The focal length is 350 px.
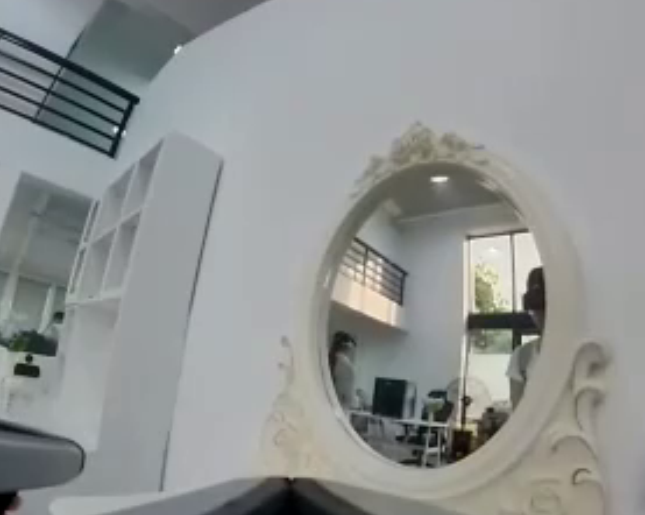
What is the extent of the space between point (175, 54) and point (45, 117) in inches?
55.38

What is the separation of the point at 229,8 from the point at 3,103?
118.68 inches

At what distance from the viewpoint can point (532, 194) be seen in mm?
556

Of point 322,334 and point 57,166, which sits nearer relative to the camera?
point 322,334

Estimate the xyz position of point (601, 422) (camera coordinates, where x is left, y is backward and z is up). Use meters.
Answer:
(-0.391, -0.385, -0.214)

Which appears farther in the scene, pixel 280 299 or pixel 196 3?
pixel 196 3

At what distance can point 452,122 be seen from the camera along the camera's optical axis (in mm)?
730

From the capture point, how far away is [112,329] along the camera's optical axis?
1.52 meters

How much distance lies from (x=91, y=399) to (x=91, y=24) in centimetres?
454.4

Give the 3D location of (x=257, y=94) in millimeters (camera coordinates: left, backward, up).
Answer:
(265, -1420, 692)

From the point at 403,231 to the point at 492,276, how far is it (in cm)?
21.6

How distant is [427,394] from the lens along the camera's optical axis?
588 mm

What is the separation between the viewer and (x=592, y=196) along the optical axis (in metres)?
0.50

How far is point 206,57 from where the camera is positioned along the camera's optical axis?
2234mm

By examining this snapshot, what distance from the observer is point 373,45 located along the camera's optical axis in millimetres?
1012

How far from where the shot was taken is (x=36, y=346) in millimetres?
1799

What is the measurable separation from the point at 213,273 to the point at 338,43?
908 mm

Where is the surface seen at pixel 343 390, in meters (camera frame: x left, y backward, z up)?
(-0.046, -0.697, -0.275)

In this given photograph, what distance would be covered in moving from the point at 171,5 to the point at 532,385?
5.31 metres

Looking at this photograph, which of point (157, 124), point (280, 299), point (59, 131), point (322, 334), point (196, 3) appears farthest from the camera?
point (196, 3)

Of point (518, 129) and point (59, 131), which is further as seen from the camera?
point (59, 131)

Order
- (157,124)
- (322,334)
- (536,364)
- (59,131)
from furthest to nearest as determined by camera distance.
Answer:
(59,131)
(157,124)
(322,334)
(536,364)

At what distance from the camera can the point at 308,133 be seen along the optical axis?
106.1cm
